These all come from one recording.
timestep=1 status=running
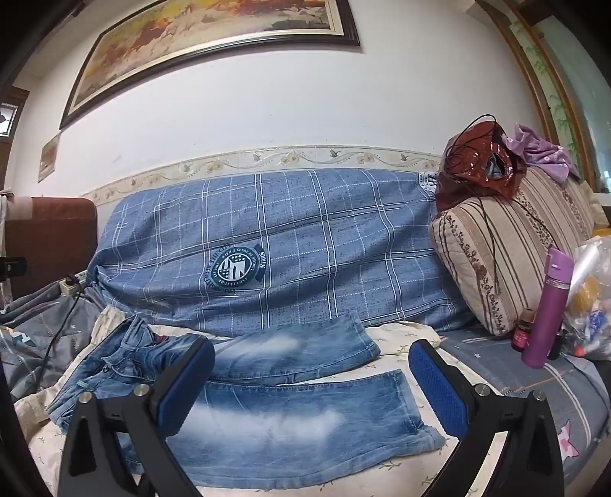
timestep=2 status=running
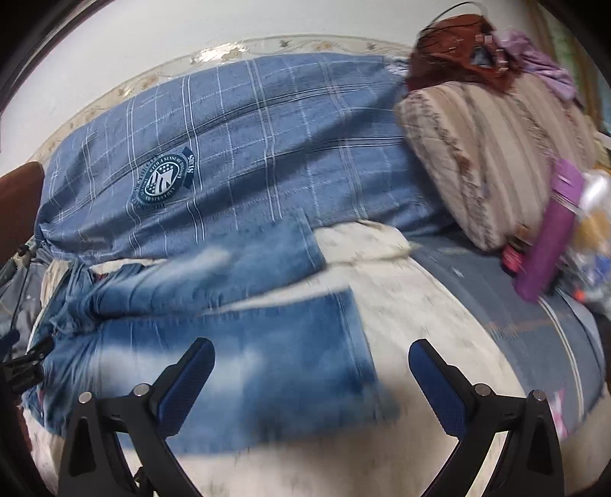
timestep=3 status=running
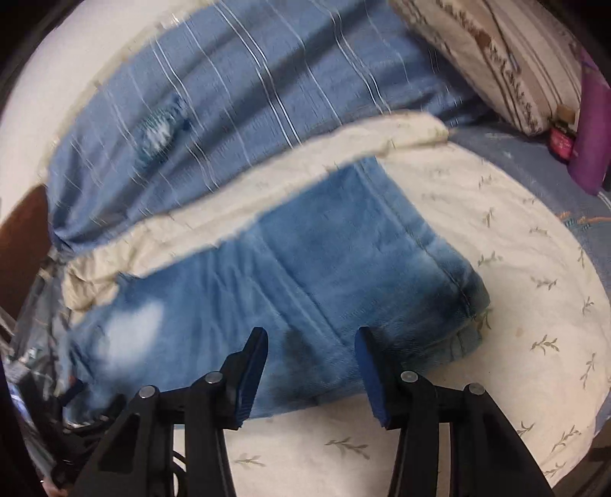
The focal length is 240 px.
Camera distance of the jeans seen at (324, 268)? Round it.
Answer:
17 cm.
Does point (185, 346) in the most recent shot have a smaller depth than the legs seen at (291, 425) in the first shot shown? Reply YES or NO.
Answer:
YES.
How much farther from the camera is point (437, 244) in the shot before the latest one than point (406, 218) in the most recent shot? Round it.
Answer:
24 cm.
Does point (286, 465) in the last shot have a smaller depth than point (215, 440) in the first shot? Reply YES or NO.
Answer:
YES.
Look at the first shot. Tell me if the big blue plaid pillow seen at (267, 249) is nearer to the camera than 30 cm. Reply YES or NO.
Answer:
NO.
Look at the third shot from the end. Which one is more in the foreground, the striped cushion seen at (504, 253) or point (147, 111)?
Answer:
The striped cushion seen at (504, 253).
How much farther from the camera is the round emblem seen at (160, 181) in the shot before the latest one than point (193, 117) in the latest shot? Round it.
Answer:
6 cm.
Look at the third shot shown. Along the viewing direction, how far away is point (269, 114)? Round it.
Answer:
33 cm.
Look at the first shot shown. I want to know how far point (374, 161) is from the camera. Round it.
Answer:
87 cm.
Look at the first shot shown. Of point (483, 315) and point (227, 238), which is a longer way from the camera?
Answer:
Point (227, 238).
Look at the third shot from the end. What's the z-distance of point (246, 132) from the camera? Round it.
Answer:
82 cm.
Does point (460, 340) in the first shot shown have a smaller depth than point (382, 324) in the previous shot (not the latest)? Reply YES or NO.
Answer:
NO.
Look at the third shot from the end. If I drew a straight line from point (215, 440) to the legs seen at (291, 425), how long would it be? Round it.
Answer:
10 cm.
